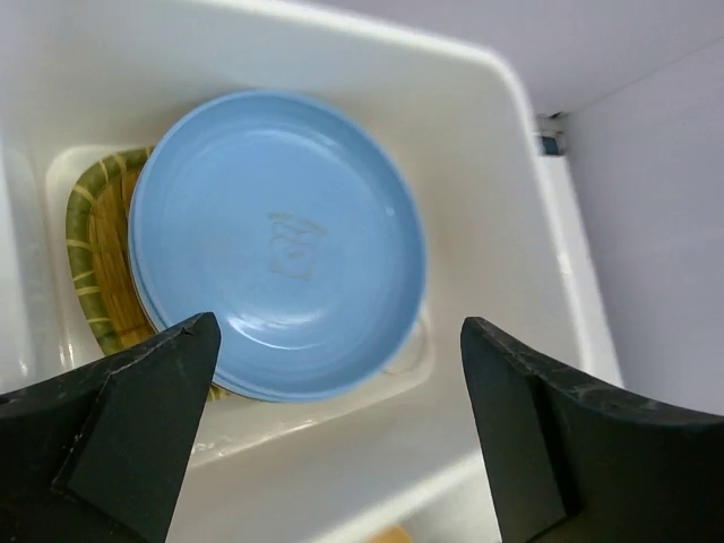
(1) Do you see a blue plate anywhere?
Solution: Yes.
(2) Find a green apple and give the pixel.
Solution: Not in frame.
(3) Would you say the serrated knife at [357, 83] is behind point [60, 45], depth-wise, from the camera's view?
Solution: Not visible.
